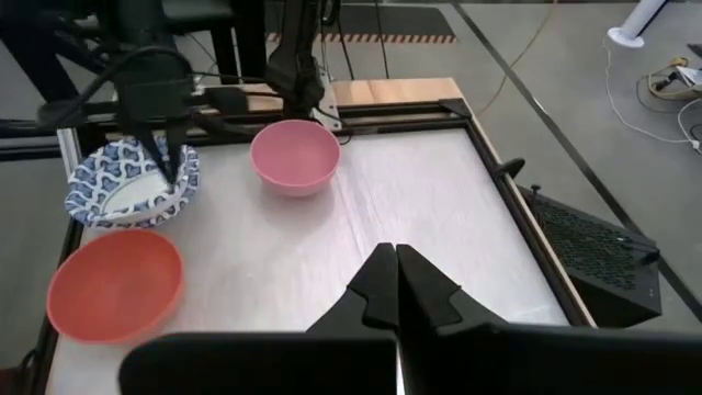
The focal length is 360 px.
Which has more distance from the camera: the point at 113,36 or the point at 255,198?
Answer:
the point at 255,198
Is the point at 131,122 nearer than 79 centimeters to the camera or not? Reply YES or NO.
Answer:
YES
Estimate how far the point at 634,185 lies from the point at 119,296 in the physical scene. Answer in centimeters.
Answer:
275.4 centimeters
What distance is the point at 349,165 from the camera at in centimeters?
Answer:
72.6 centimeters
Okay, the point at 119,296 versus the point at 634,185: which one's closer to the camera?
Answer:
the point at 119,296
